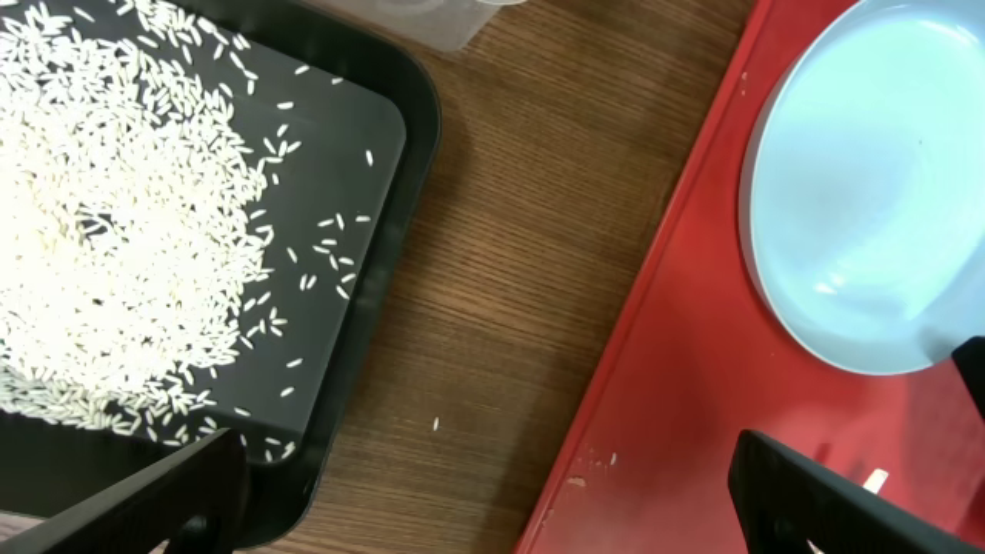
Query: Operator question: how far should I jog the arm left/right and up/down to center on the shallow black rectangular tray at (x=63, y=462), in centimeters?
Result: 16 cm left and 7 cm down, roughly.
Query: Compute the distance along the gripper's forward axis from the finger tips to the shallow black rectangular tray at (x=63, y=462). In centimeters, please.
Result: 7 cm or so.
